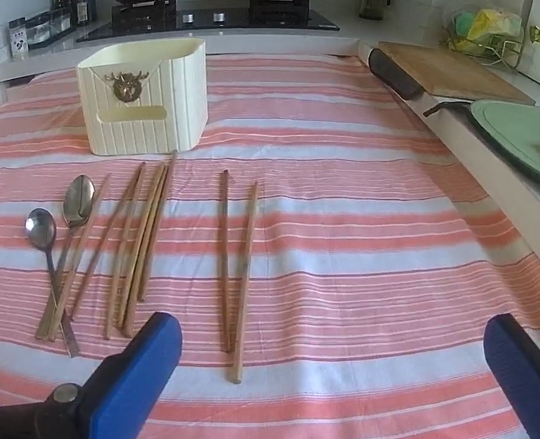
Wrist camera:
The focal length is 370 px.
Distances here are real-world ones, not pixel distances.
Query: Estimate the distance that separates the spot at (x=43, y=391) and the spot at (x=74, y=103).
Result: 57.4 centimeters
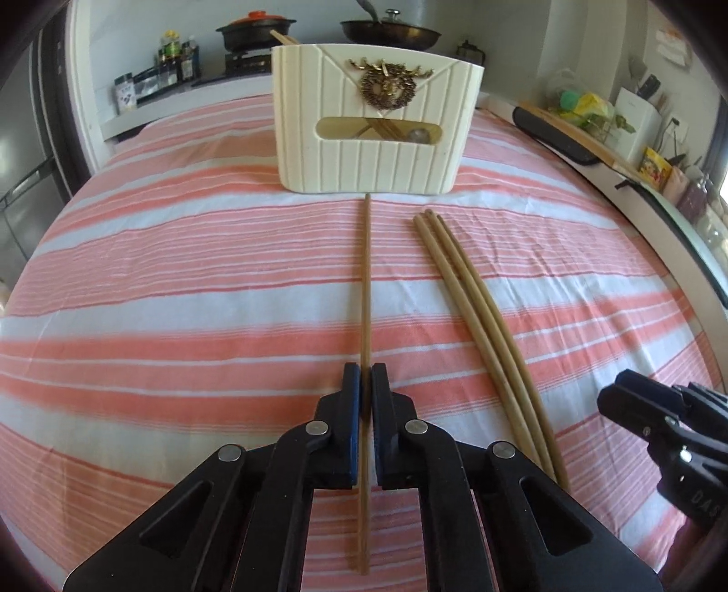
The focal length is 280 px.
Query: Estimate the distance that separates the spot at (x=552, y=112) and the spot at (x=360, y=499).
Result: 103.6 centimeters
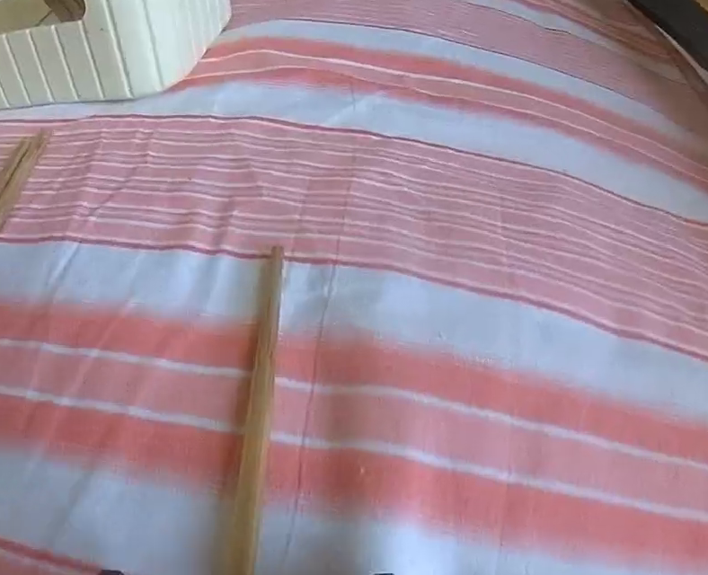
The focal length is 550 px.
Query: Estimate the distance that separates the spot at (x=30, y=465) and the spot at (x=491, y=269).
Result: 16.0 centimeters
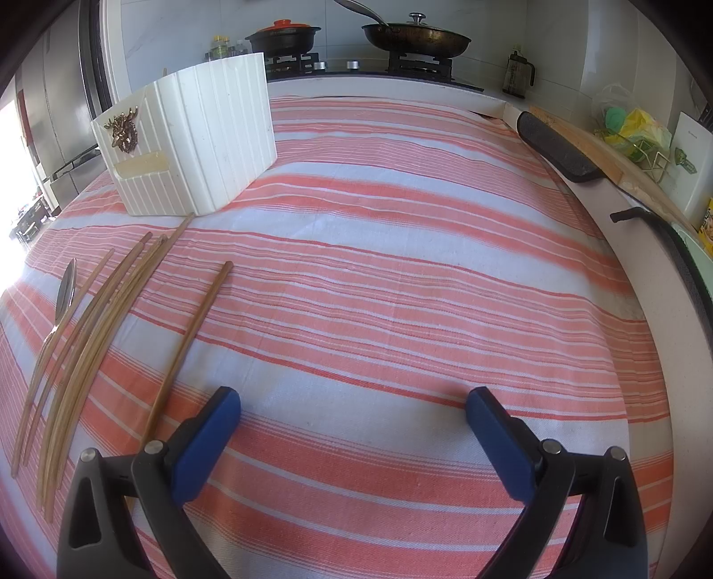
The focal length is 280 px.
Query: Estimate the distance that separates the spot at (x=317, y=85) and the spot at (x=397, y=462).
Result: 66.5 centimeters
